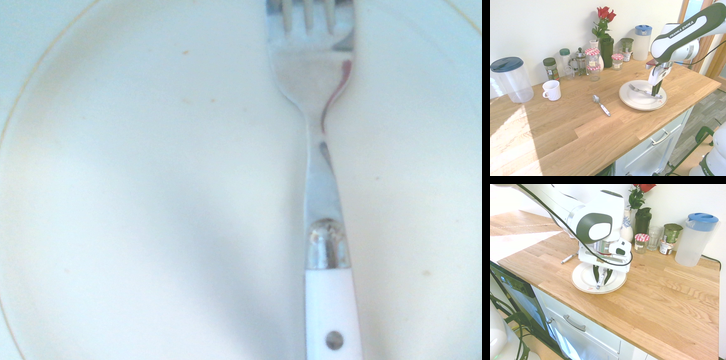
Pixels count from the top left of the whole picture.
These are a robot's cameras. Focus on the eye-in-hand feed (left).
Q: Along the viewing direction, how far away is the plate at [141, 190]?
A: 150 mm
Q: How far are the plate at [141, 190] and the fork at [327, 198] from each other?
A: 55 mm
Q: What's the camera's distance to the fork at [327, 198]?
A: 143 mm
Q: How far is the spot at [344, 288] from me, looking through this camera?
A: 135 mm
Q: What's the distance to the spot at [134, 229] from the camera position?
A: 149 mm
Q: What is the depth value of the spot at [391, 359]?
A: 145 mm
